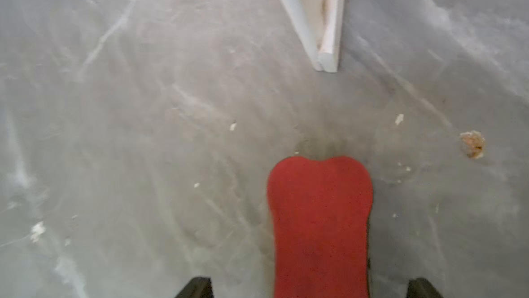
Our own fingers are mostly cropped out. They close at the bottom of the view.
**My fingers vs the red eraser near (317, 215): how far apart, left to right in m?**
Right by 0.005 m

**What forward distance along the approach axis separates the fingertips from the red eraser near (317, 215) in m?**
0.021 m

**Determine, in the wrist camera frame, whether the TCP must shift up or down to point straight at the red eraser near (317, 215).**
Up

